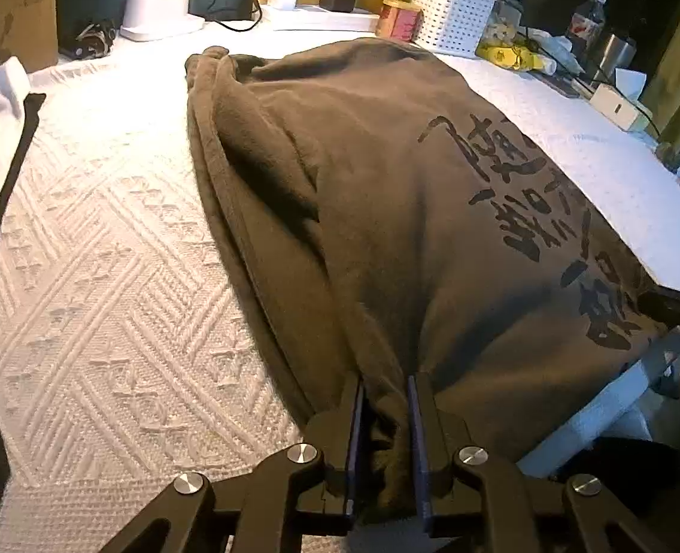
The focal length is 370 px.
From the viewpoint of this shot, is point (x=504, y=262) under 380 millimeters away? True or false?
true

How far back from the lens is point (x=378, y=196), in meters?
0.164

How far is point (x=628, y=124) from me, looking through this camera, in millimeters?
434

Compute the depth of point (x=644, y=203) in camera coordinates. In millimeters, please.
296

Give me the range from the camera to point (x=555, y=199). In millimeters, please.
219

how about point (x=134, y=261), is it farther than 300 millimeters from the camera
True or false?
false

